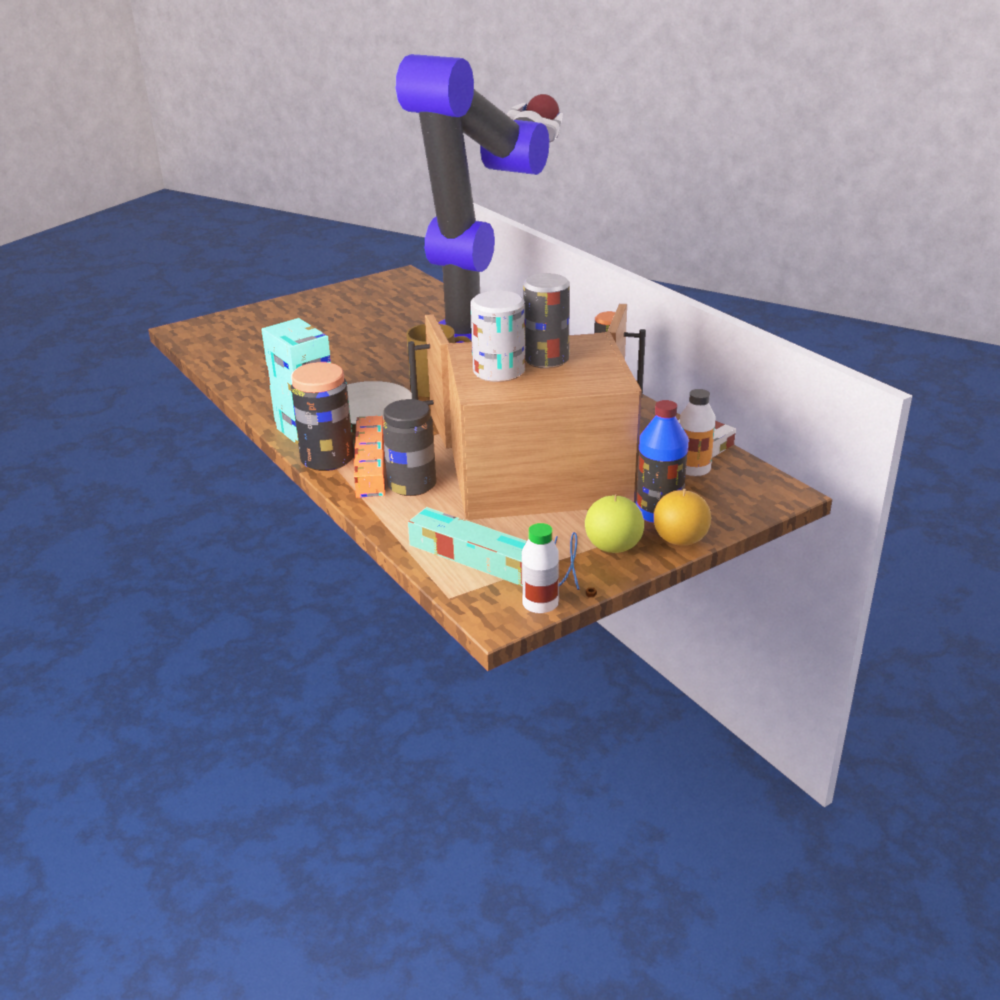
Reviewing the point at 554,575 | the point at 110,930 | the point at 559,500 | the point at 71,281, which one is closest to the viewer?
the point at 554,575

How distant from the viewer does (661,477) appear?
1.53 metres

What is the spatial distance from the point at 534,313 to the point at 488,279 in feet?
3.06

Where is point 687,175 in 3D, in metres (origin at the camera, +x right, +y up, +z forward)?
(0.687, 1.188, 4.046)

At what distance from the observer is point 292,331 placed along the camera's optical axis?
173.4 cm

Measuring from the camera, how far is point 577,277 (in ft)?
7.10

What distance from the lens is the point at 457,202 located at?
1917mm

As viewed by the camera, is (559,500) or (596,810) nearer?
(559,500)

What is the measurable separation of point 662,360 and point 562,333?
1.664ft

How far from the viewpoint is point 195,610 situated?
8.472 ft

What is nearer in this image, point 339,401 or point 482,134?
point 339,401

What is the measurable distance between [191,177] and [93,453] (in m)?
2.62

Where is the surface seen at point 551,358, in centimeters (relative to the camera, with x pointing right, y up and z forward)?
(7.3, 20.2, 157.5)

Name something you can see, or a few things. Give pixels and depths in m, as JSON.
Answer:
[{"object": "can", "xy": [547, 320], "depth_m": 1.544}]

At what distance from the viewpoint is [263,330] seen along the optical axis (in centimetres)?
174.3

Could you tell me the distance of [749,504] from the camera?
161.0 centimetres

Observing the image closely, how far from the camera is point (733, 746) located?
2.17 m

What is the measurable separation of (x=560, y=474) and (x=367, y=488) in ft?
0.96
